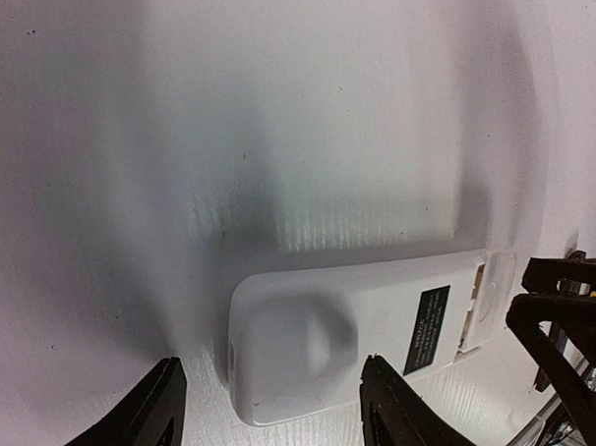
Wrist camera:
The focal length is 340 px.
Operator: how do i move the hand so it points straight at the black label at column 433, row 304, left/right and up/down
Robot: 2.4 in right and 0.2 in up
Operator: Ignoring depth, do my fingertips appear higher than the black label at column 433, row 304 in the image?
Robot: no
